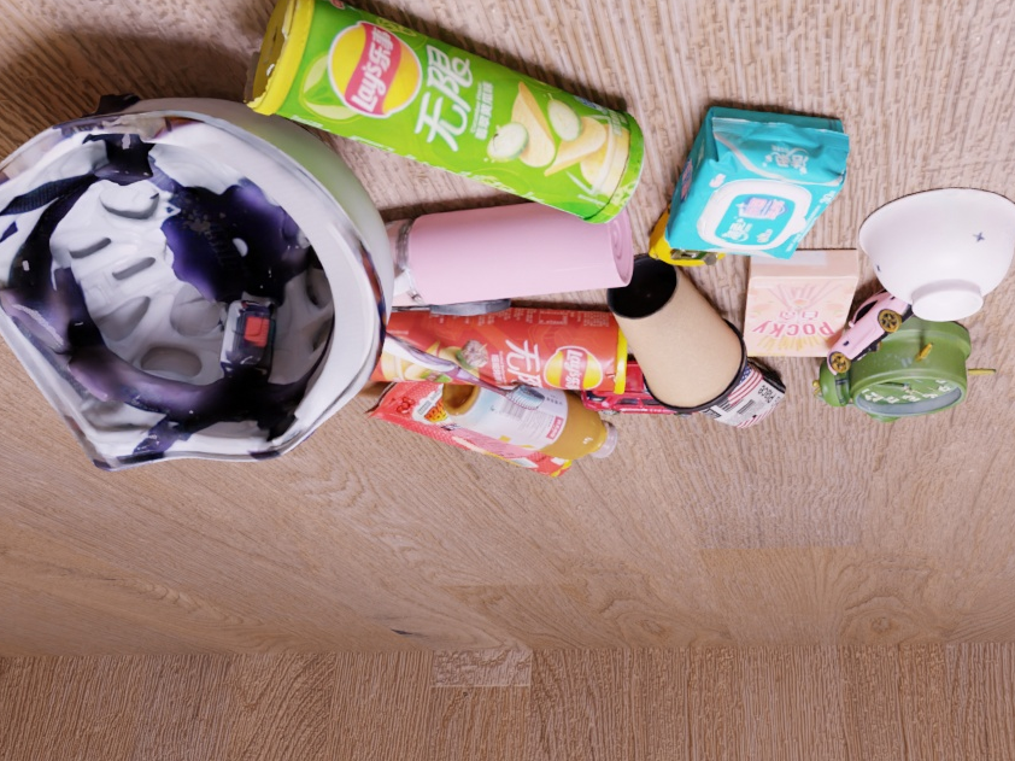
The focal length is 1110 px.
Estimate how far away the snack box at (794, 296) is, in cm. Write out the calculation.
Edge pixels: (745, 301), (853, 301)
Actual span across the view ≈ 8.9 cm
Span in pixels = 853 - 745 = 108 px
Depth = focal length * actual span / span in pixels = 1110 * 8.9 / 108 = 91.5 cm
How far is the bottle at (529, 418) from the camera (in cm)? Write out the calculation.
Edge pixels: (442, 394), (617, 438)
Actual span across the view ≈ 16.9 cm
Span in pixels = sqrt((617 - 442)^2 + (438 - 394)^2) = 180 px
Depth = focal length * actual span / span in pixels = 1110 * 16.9 / 180 = 104.2 cm
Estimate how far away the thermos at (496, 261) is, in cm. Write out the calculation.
Edge pixels: (395, 262), (632, 239)
Actual span across the view ≈ 16.7 cm
Span in pixels = sqrt((632 - 395)^2 + (262 - 239)^2) = 238 px
Depth = focal length * actual span / span in pixels = 1110 * 16.7 / 238 = 77.9 cm
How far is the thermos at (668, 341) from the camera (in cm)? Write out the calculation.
Edge pixels: (633, 260), (735, 379)
Actual span across the view ≈ 12.6 cm
Span in pixels = sqrt((735 - 633)^2 + (379 - 260)^2) = 157 px
Depth = focal length * actual span / span in pixels = 1110 * 12.6 / 157 = 89.1 cm
